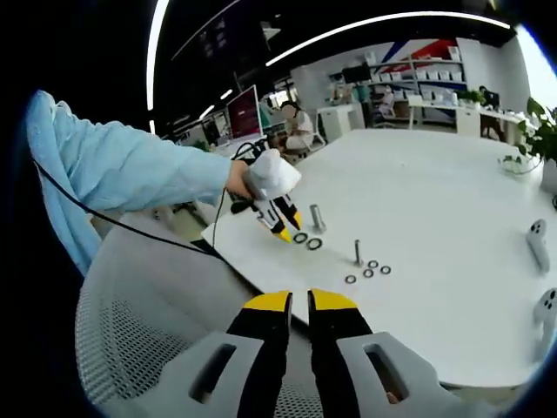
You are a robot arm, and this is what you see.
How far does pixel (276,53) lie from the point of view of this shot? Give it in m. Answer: approx. 3.8 m
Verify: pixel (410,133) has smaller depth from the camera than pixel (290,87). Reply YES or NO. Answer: YES
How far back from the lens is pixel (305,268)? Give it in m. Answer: approx. 0.3 m
